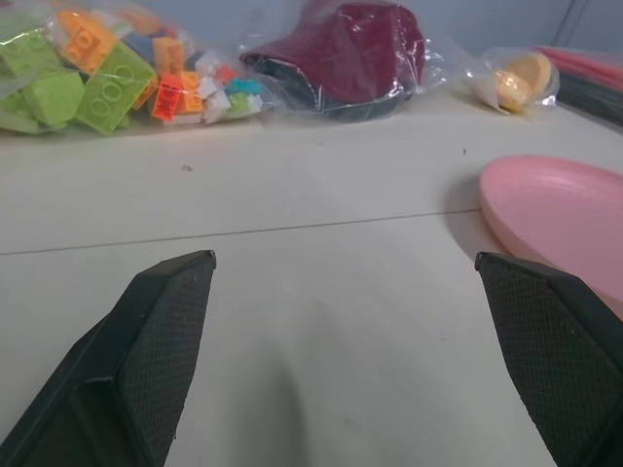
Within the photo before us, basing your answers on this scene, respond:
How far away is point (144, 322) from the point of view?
2.49 inches

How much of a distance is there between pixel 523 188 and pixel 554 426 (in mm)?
284

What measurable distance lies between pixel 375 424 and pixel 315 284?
0.078 metres

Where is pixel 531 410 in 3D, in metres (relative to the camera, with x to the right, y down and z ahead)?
(0.045, 0.036, 0.079)

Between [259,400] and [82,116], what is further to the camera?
[82,116]

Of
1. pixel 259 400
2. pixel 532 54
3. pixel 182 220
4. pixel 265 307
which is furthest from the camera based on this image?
pixel 532 54

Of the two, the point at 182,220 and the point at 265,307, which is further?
the point at 182,220

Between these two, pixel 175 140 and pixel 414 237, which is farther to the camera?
pixel 175 140

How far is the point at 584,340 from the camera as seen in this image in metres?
0.063

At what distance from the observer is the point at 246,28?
46.2cm

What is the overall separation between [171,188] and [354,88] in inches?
8.68

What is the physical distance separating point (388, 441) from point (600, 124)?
58.6 cm

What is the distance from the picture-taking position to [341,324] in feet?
0.602

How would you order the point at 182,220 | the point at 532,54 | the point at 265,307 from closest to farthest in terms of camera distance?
the point at 265,307, the point at 182,220, the point at 532,54

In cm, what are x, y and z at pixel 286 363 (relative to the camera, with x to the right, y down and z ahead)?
(-1.1, 5.5, 16.3)

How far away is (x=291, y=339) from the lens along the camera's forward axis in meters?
0.173

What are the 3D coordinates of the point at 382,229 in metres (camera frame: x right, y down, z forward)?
(0.046, -0.004, 0.255)

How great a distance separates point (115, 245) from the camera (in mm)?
209

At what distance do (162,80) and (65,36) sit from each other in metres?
0.074

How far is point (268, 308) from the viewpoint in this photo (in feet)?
0.611

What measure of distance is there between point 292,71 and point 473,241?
0.760ft

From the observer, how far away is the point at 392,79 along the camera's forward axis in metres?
0.411

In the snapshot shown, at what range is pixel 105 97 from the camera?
0.289 metres
